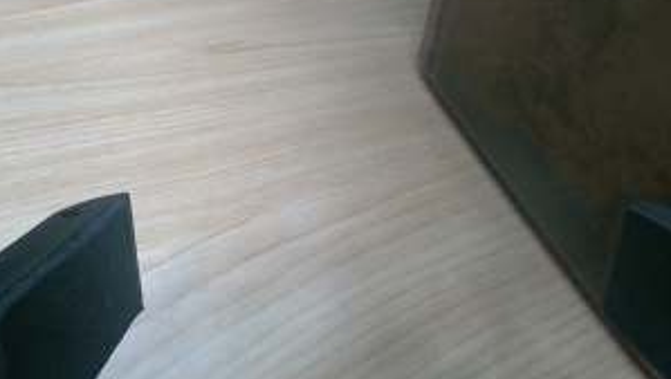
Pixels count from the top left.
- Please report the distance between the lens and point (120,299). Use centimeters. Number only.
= 9
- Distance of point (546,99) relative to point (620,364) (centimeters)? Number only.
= 9
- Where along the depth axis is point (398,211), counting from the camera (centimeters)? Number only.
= 18
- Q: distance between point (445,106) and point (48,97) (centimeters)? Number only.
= 16
